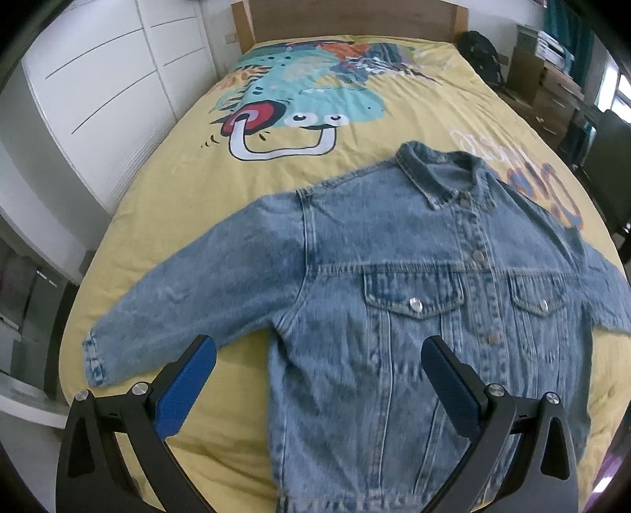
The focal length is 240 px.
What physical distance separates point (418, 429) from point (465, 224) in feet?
0.930

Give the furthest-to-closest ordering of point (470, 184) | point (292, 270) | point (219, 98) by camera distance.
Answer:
point (219, 98), point (470, 184), point (292, 270)

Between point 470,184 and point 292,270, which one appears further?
point 470,184

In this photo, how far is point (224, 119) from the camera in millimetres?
588

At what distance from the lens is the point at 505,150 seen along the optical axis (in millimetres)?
433

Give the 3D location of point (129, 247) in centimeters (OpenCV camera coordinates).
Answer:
(-37.0, -3.7, 37.6)

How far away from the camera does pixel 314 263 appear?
11.60 inches

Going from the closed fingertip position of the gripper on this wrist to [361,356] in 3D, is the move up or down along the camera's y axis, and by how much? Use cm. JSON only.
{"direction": "down", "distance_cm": 6.2}

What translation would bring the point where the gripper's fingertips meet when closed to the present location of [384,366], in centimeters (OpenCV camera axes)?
(7.3, 7.3, 10.8)

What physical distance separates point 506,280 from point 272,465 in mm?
365

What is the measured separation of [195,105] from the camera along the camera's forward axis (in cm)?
74.5

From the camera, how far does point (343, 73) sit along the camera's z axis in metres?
0.736

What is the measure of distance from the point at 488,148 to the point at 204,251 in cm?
65.2

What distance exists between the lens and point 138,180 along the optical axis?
0.504 meters

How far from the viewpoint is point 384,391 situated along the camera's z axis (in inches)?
8.84

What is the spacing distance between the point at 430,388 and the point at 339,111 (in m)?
0.611

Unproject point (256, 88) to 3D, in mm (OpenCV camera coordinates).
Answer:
(-221, -651, 696)

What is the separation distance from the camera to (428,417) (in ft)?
0.667

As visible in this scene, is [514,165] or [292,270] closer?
[292,270]

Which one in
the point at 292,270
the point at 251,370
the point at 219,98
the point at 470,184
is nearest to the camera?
the point at 251,370

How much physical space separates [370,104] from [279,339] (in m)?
0.626

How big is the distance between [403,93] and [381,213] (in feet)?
1.889

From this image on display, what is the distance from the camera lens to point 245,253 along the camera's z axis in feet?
1.021

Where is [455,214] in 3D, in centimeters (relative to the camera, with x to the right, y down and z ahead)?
(20.9, -7.8, 31.8)

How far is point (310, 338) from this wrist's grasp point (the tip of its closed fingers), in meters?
0.133

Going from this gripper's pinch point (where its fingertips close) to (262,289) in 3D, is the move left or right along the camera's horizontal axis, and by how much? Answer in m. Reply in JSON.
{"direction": "left", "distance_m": 0.065}

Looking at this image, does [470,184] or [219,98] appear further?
[219,98]
